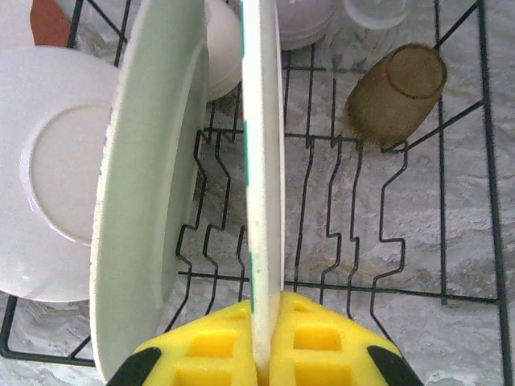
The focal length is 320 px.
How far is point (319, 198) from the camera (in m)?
0.334
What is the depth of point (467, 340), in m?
0.299
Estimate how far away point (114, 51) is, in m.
0.383
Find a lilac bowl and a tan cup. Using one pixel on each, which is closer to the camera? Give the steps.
Lilac bowl: at (306, 16), depth ≈ 30.1 cm
Tan cup: at (398, 92), depth ≈ 24.5 cm
Comparison: 24.5 < 30.1
Answer: tan cup
